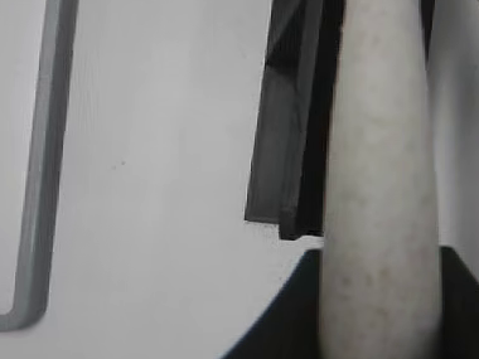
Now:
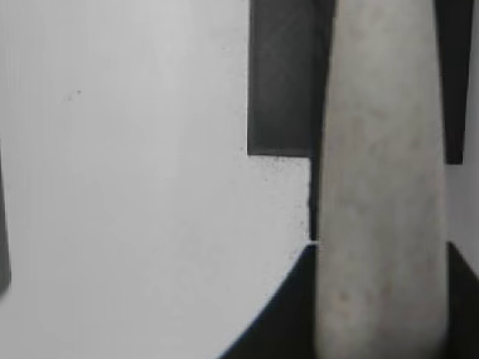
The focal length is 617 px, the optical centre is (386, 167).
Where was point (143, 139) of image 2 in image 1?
[166, 204]
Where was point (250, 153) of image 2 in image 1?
[246, 219]
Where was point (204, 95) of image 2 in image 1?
[217, 173]
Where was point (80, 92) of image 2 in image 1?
[124, 166]
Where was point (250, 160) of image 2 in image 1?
[246, 226]
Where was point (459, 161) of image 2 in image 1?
hidden
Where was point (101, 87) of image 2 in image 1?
[141, 163]
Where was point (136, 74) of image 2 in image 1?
[169, 156]
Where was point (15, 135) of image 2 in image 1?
[70, 195]
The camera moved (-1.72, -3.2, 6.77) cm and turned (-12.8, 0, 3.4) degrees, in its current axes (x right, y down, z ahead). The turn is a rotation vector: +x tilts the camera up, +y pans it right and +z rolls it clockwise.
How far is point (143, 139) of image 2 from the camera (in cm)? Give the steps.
Same point in image 1: (166, 204)
Lens distortion: small
Without the rotation = (166, 204) rotated by (12.8, 0, -3.4) degrees = (162, 79)
Parallax in y = 79 - 139 = -60 px
Pixels from centre = 79 - 167 = -88 px
Depth = (focal length * move down - pixels from centre * move ahead) / parallax = (617 * (-3.2) - (-88) * 6.77) / (-60) = (-1974.4 - (-595.76)) / (-60) = -1378.64 / (-60) = 23.0 cm
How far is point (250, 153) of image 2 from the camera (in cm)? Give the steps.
Same point in image 1: (246, 219)
Lens distortion: small
Without the rotation = (246, 219) rotated by (12.8, 0, -3.4) degrees = (245, 89)
Parallax in y = 89 - 153 = -64 px
Pixels from centre = 89 - 167 = -78 px
Depth = (focal length * move down - pixels from centre * move ahead) / parallax = (617 * (-3.2) - (-78) * 6.77) / (-64) = (-1974.4 - (-528.06)) / (-64) = -1446.34 / (-64) = 22.6 cm
